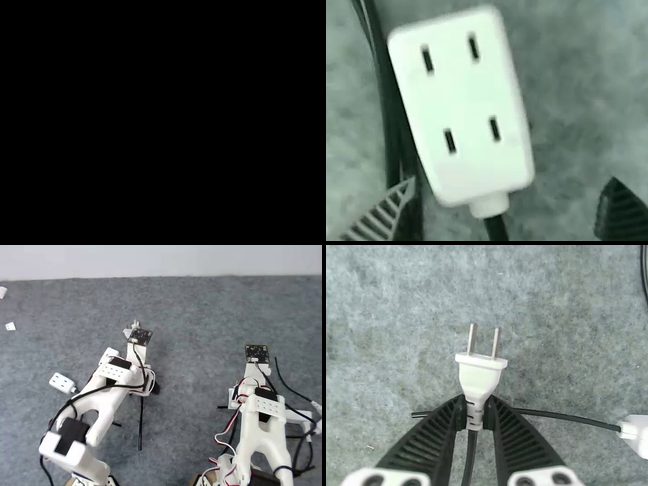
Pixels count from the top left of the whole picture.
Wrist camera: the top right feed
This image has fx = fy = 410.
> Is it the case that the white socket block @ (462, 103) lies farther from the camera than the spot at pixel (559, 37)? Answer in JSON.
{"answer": false}
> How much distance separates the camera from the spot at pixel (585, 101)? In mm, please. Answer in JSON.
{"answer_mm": 126}
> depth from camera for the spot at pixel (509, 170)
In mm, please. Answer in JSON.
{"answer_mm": 106}
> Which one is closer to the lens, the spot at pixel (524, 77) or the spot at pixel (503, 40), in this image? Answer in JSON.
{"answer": "spot at pixel (503, 40)"}
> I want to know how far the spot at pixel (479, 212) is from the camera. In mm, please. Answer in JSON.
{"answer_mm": 112}
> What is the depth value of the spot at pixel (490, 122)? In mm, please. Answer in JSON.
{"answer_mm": 103}
